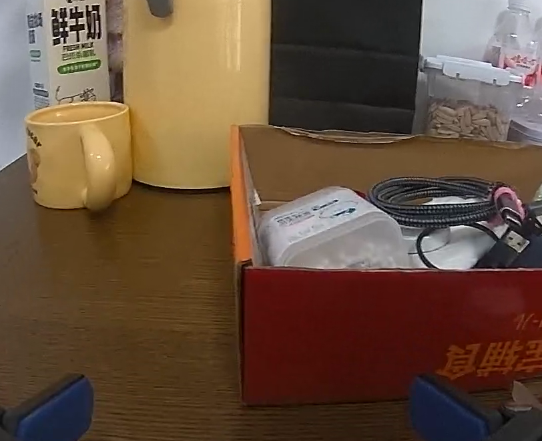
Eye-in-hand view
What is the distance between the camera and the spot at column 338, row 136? 38.8 centimeters
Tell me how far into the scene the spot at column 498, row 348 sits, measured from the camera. 20.0 centimeters
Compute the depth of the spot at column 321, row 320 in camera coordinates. 18.5 centimeters
